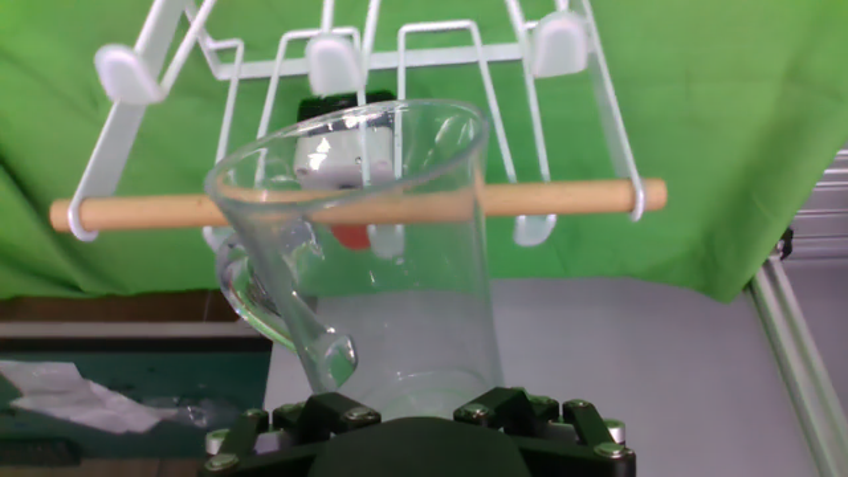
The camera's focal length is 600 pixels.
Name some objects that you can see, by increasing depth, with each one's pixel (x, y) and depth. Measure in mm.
- white wire dish rack: [334, 60], 217 mm
- green cloth: [741, 106], 439 mm

